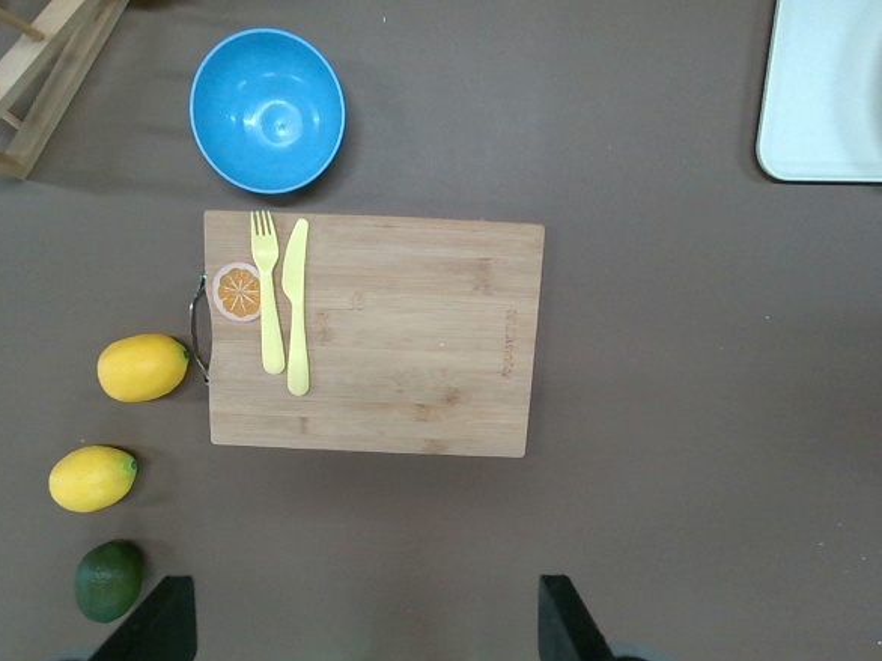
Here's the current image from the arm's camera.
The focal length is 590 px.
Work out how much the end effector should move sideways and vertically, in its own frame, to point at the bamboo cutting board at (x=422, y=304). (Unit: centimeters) right by 2.6 cm; up by 8.7 cm
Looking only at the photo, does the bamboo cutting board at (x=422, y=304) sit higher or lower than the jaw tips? higher
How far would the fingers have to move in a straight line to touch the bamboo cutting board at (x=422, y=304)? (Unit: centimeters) 43.4 cm
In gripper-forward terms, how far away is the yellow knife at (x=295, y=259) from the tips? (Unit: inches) 16.4 in
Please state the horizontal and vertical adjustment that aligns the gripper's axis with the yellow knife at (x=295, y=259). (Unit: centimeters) left by 9.7 cm; up by 13.1 cm
